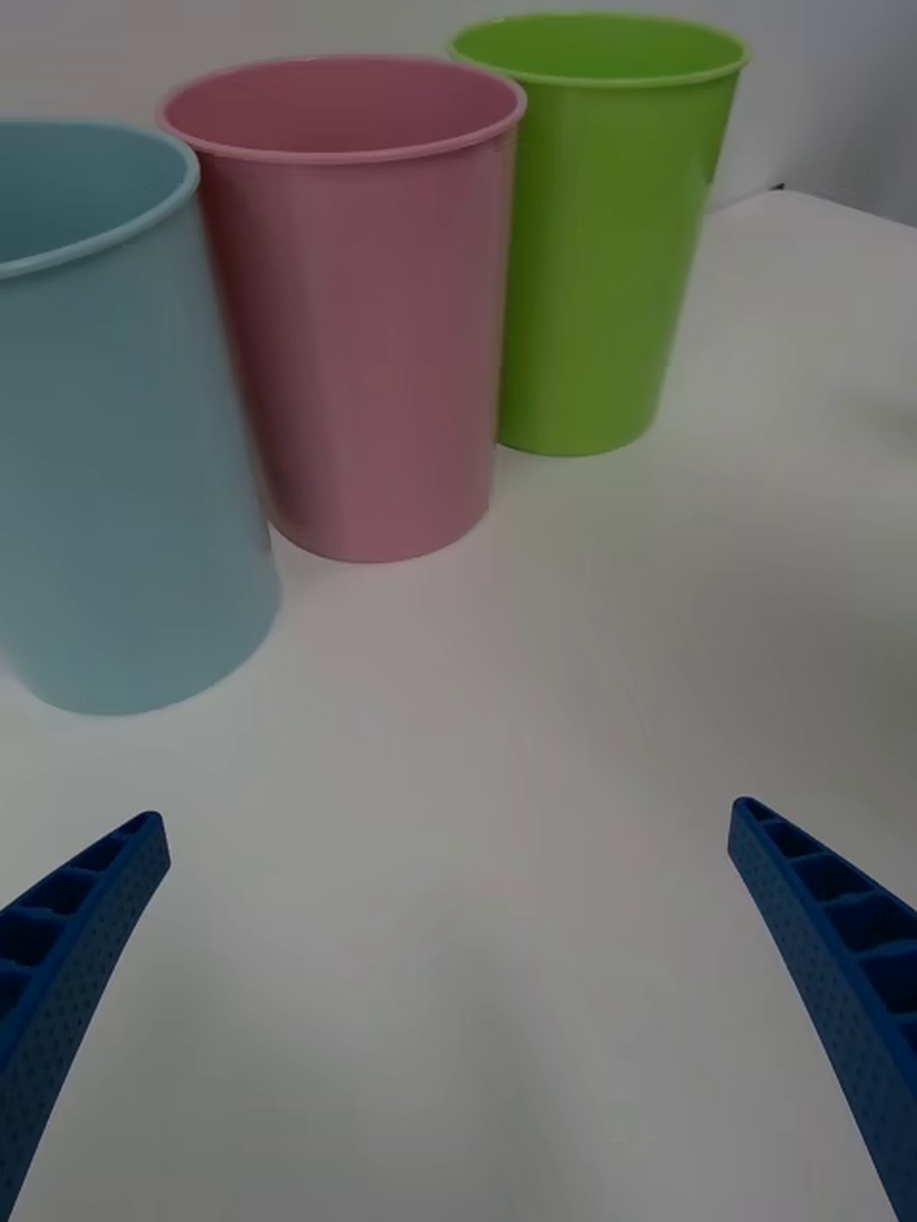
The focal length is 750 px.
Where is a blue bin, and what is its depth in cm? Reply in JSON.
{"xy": [115, 442], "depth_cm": 27.6}
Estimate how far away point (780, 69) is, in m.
0.758
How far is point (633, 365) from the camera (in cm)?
48.3
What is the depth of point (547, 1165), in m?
0.253
